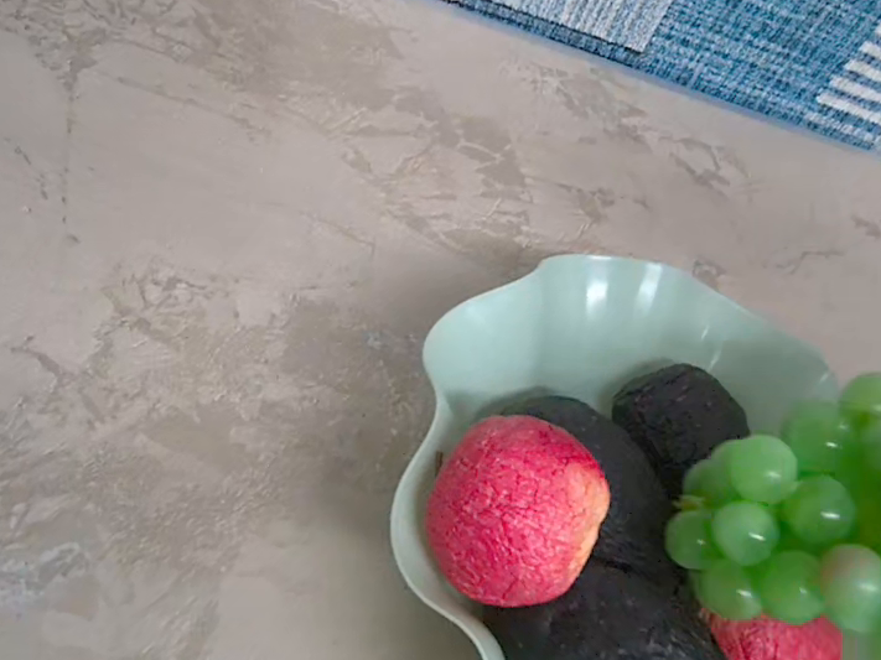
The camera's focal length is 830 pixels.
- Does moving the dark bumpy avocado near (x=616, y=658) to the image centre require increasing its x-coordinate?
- No.
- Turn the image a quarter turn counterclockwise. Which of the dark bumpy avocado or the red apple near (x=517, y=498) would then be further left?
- The red apple.
